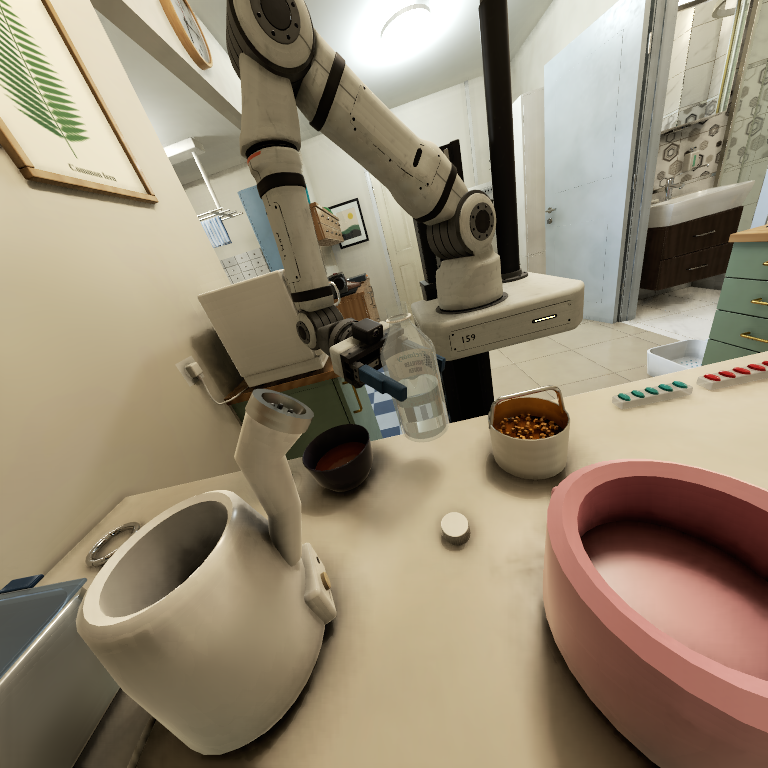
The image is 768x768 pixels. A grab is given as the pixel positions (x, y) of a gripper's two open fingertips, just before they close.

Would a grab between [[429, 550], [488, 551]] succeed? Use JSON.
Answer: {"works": false, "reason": "slips"}

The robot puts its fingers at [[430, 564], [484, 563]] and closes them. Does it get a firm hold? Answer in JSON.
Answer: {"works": false, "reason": "misses"}

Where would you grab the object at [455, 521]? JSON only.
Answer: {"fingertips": [[433, 535], [478, 527]]}

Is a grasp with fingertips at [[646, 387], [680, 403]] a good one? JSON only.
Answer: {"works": true}

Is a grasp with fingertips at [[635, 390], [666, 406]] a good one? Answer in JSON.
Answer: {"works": true}

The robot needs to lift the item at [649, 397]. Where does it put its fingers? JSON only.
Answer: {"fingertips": [[652, 384], [684, 404]]}

